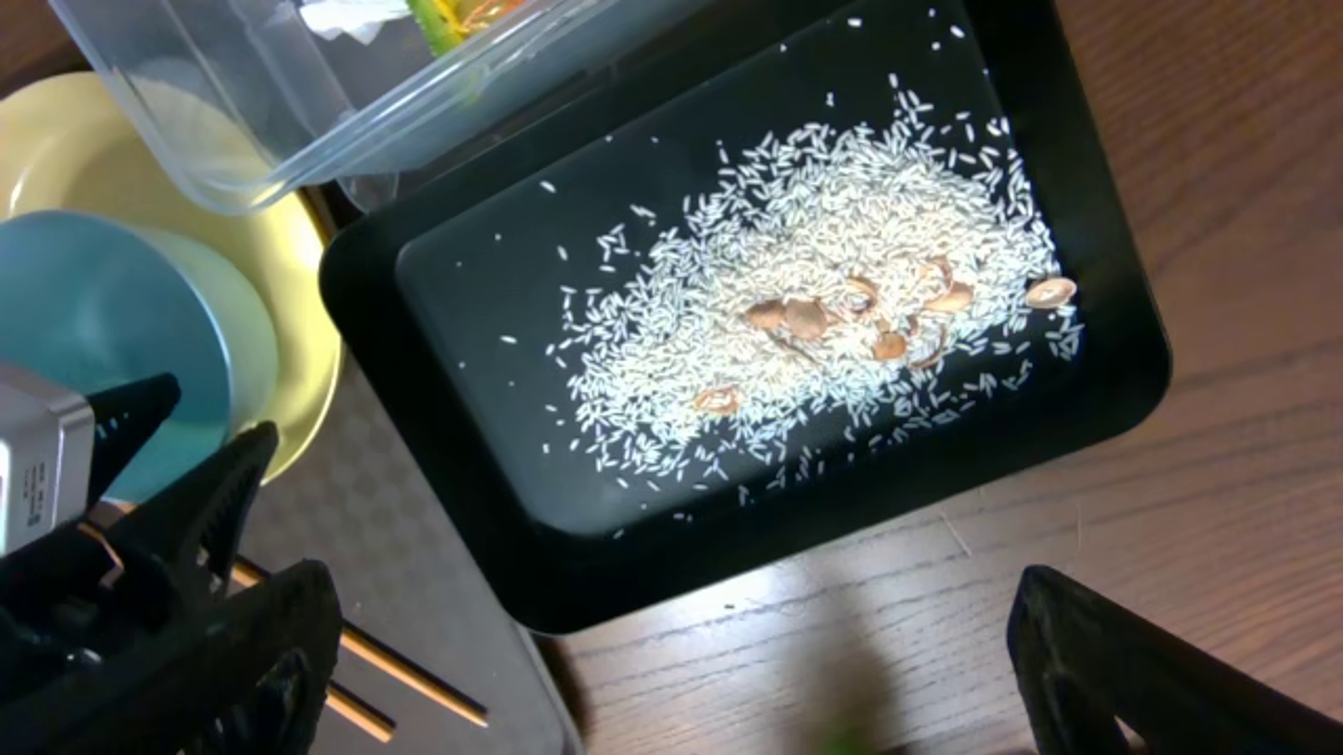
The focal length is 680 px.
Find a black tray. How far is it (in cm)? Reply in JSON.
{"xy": [435, 286], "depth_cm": 29.3}
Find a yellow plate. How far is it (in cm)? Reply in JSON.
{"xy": [76, 160], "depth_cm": 29.3}
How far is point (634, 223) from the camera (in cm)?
27.6
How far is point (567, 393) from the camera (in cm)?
29.8
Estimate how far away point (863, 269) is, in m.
0.265
